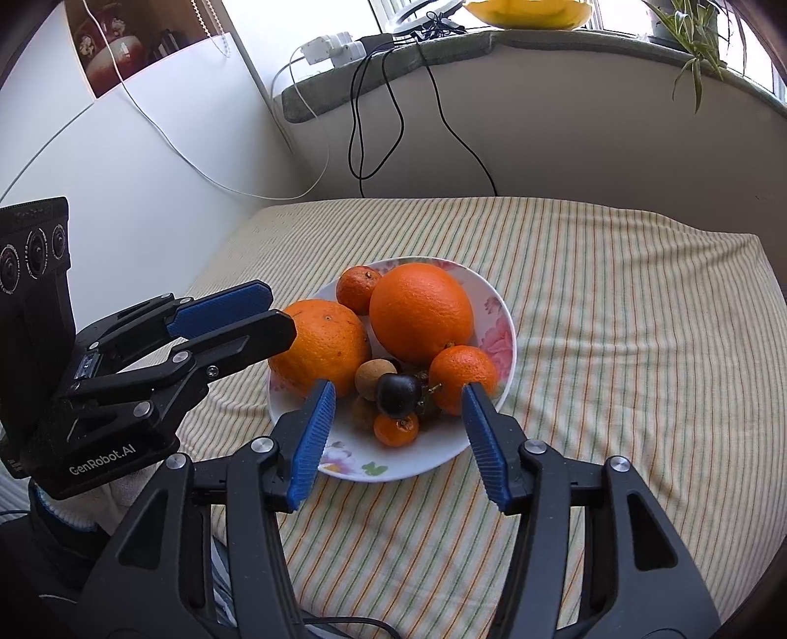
Question: What's the z-distance of the small kumquat near (396, 427) from the camera in centimeters? A rough figure will do. Use a full sentence.
Answer: The scene depth at the small kumquat near (396, 427) is 15 cm.

Question: What's the z-distance of the flowered plate near (393, 467) from the camera in centimeters? A rough figure will do. Use a full sentence.
Answer: The scene depth at the flowered plate near (393, 467) is 15 cm.

Question: What's the z-distance of the dark round fruit near (398, 393) from the camera in centimeters? A rough figure will do. Use a full sentence.
Answer: The scene depth at the dark round fruit near (398, 393) is 15 cm.

Question: Quick check: the dark round fruit near (398, 393) wider than 5 cm?
Answer: no

